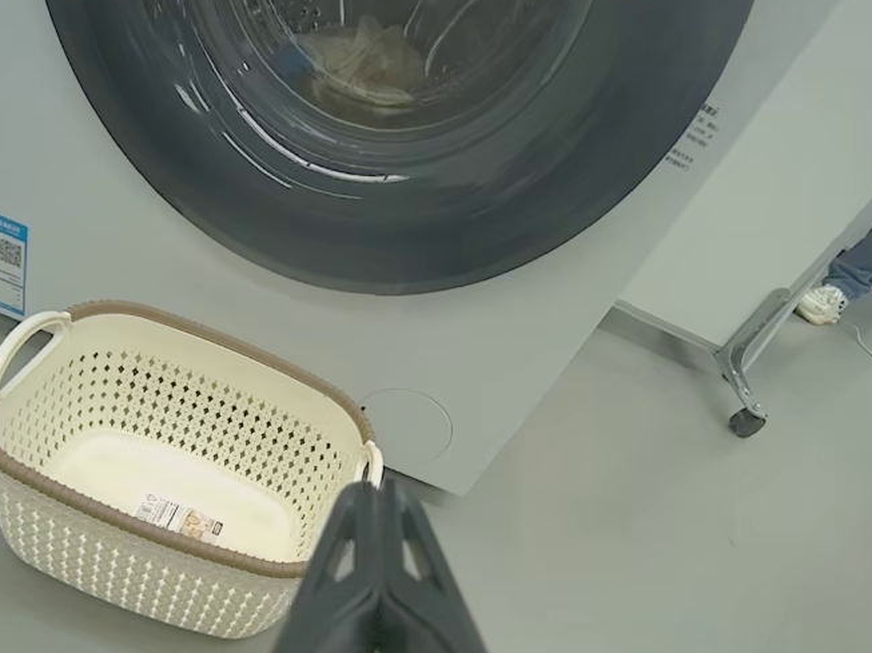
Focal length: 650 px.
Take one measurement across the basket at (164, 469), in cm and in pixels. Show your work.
True size ~ 25.1 cm
Opposite edges: (108, 600), (221, 336)
Size in the image = sqrt((221 - 108)**2 + (600 - 336)**2) = 287 px
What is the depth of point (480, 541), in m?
0.76
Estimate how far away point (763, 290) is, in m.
1.28
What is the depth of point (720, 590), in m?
0.88
